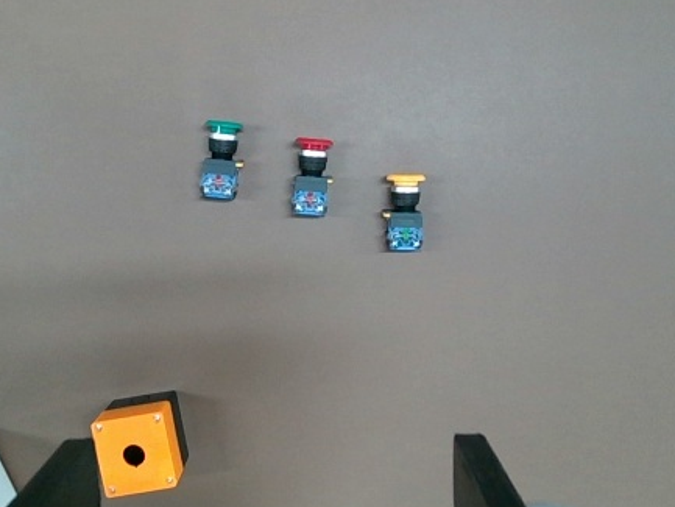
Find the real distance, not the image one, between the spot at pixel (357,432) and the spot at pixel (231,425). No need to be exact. I'd say 5 inches.
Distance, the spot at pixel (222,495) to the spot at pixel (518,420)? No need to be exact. Close to 13 inches.
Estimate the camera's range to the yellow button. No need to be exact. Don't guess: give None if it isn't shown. Depth: 24 inches.
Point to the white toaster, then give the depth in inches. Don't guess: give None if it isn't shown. None
